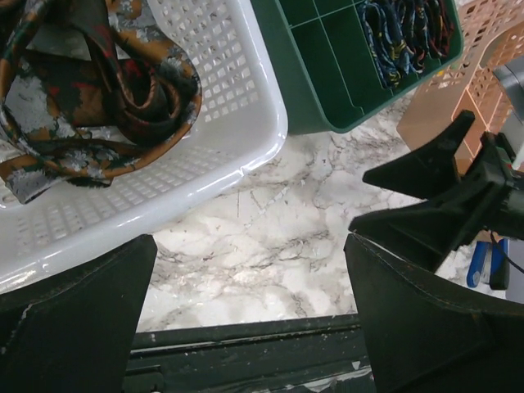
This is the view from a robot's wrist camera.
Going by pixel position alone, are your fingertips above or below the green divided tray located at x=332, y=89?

The fingertips appear below the green divided tray located at x=332, y=89 in the image.

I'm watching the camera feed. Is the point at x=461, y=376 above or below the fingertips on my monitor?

The point at x=461, y=376 appears below the fingertips in the 2D image.

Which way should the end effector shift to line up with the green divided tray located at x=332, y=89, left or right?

Relative to the gripper, the green divided tray located at x=332, y=89 is on the right.

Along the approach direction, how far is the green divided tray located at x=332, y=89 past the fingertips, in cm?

Projected onto the approach axis, the distance from the fingertips to the green divided tray located at x=332, y=89 comes to 25.5 centimetres.

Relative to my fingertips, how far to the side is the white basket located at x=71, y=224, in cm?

Seen from the wrist camera, the white basket located at x=71, y=224 is offset from the fingertips by 12.3 centimetres left.

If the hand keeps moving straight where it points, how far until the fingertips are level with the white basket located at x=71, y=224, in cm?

Looking down the gripper's axis, the fingertips are behind the white basket located at x=71, y=224 by 4.4 centimetres.

